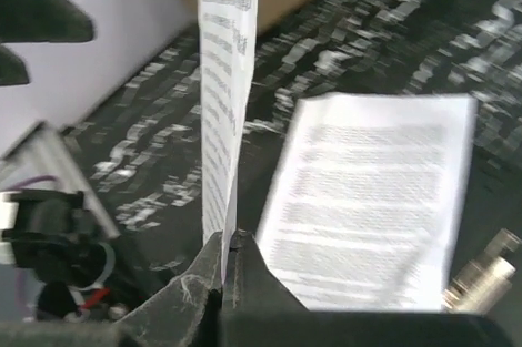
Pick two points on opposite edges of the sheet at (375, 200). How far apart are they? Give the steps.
Actual size ≈ 20.9 cm
Edges: (271, 188), (460, 210)
Size in the image = √((460 − 271)² + (210 − 188)²) = 190 px
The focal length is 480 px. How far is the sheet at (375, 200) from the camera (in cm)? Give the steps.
Distance = focal length × actual size ÷ size in the image = 480 × 20.9 ÷ 190 = 52.8 cm
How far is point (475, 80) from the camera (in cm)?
55.1
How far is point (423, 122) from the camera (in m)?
0.546
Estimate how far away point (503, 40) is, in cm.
56.5
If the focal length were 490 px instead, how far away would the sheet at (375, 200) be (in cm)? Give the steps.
Distance = focal length × actual size ÷ size in the image = 490 × 20.9 ÷ 190 = 53.9 cm
